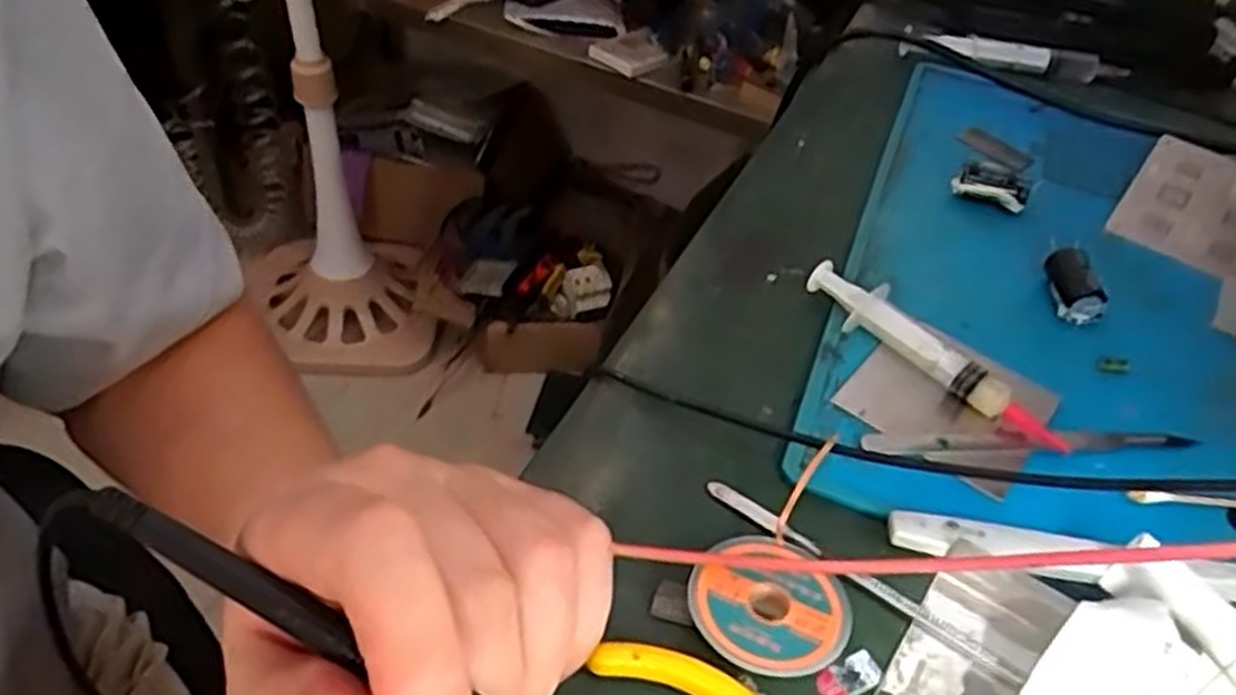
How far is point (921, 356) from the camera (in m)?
0.34
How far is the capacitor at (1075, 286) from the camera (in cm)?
38.4
